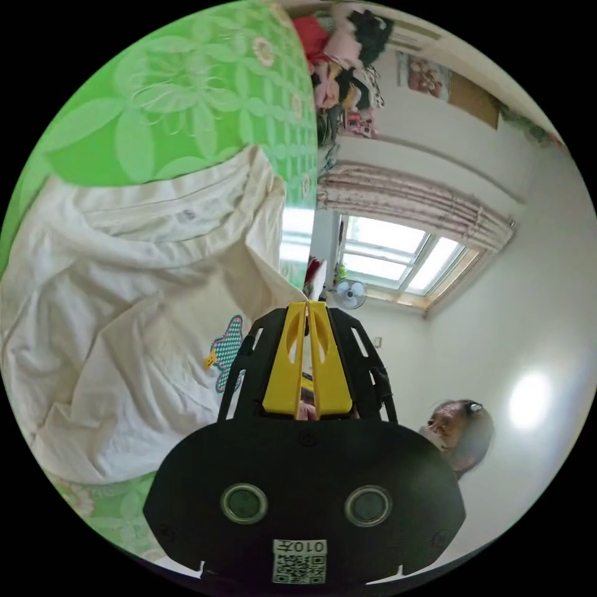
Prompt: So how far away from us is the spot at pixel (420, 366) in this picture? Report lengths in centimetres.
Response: 258.6 cm.

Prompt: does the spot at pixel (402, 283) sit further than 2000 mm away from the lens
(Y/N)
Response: Y.

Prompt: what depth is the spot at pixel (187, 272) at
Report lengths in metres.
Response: 0.139 m.

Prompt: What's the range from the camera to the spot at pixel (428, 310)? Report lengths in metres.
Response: 2.871 m.

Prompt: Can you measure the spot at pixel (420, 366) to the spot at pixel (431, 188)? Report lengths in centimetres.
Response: 279.6 cm.

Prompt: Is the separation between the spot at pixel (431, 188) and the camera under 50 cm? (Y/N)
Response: N.

